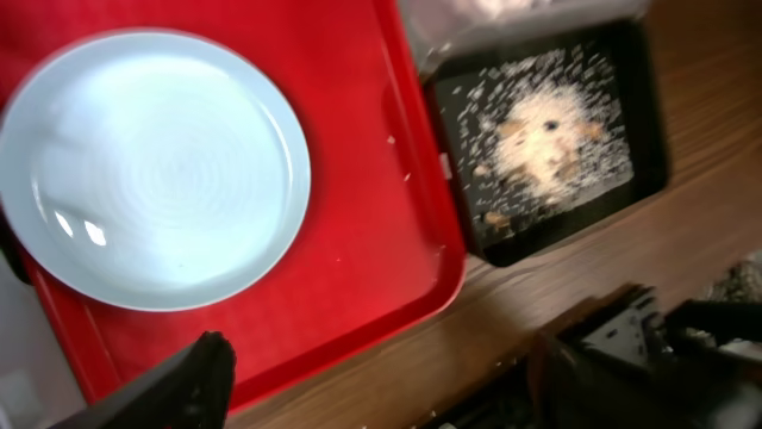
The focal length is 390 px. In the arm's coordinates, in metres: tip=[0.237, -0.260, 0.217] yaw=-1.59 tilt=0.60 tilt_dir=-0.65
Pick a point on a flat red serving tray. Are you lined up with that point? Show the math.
Flat red serving tray: at (356, 257)
Spot straight below the gripper: (274, 264)
Error right in the image ≈ 0.067 m
Error up in the image ≈ 0.003 m
Image right, in the arm's axes = (cos(yaw), sin(yaw)) = (cos(-1.59), sin(-1.59)) = (-0.019, -1.000)
Image up, in the arm's axes = (-sin(yaw), cos(yaw)) = (1.000, -0.019)
Move = error right * image right + error up * image up = 0.067 * (-0.019, -1.000) + 0.003 * (1.000, -0.019) = (0.002, -0.067) m
Goal = tip + move = (0.237, -0.260) + (0.002, -0.067) = (0.239, -0.327) m
Length of the move = sqrt(0.002^2 + (-0.067)^2) = 0.067 m
Lined up (within 0.02 m)? 0.067 >= 0.02, so no
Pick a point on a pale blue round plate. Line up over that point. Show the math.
Pale blue round plate: at (156, 167)
Spot straight below the gripper: (274, 264)
Error right in the image ≈ -0.080 m
Error up in the image ≈ 0.068 m
Image right, in the arm's axes = (cos(yaw), sin(yaw)) = (cos(-1.59), sin(-1.59)) = (-0.019, -1.000)
Image up, in the arm's axes = (-sin(yaw), cos(yaw)) = (1.000, -0.019)
Move = error right * image right + error up * image up = -0.080 * (-0.019, -1.000) + 0.068 * (1.000, -0.019) = (0.070, 0.079) m
Goal = tip + move = (0.237, -0.260) + (0.070, 0.079) = (0.307, -0.181) m
Length of the move = sqrt(0.070^2 + 0.079^2) = 0.106 m
Lined up already (within 0.02 m)? 0.106 >= 0.02, so no
